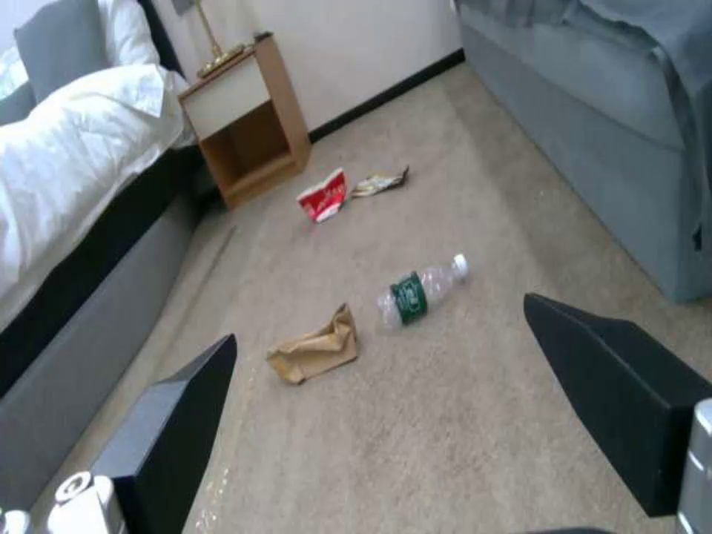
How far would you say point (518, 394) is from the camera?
19.10 inches

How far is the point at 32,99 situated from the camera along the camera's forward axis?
149.7 cm

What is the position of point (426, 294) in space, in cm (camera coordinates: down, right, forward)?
(4.6, 12.8, 66.0)

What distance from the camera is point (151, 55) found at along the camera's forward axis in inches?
62.67

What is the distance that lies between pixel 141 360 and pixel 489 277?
0.963 m

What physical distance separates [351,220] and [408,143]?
0.372 meters

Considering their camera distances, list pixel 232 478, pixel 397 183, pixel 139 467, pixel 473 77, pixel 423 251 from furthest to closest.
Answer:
pixel 473 77 → pixel 397 183 → pixel 423 251 → pixel 232 478 → pixel 139 467

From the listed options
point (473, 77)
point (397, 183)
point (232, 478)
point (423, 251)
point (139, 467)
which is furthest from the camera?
point (473, 77)

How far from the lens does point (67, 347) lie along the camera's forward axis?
892 mm

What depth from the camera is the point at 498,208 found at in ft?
2.581

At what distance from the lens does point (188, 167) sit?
1.593m

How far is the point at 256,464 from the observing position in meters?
0.597

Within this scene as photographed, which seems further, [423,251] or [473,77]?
[473,77]

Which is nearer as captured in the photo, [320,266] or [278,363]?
[278,363]

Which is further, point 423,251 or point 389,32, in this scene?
point 389,32

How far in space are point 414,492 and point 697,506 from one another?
42.8cm

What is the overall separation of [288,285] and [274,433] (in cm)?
38.4

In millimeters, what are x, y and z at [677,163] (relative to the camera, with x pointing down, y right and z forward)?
(-77, 342, 382)

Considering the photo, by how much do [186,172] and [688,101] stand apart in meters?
1.636

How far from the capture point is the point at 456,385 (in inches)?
21.13

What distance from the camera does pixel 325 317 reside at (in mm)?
796

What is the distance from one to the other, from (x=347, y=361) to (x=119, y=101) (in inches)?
43.90

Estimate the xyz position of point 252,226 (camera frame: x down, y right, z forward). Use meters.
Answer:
(-0.100, -0.397, 1.403)
